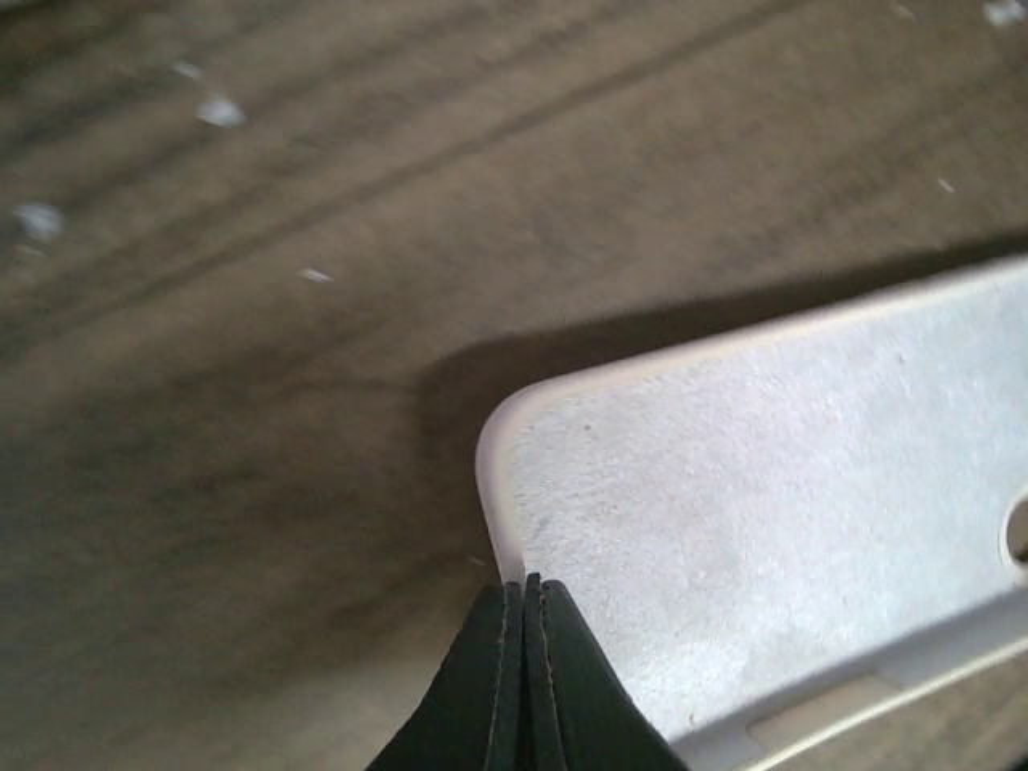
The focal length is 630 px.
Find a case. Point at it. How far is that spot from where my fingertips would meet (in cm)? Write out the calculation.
Where the fingertips would meet: pixel (524, 620), depth ≈ 9.5 cm
Case: pixel (773, 500), depth ≈ 12.5 cm
Ahead = object depth − fingertip depth = 12.5 − 9.5 = 3.0 cm
Right of the fingertips ≈ 5.0 cm
Down from the fingertips ≈ -1.3 cm
Straight-line distance = √(ahead² + right² + down²) = √(3.0² + 5.0² + (-1.3)²) = 6.0 cm
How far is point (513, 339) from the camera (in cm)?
11.6
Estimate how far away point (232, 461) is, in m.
0.11
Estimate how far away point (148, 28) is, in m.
0.10
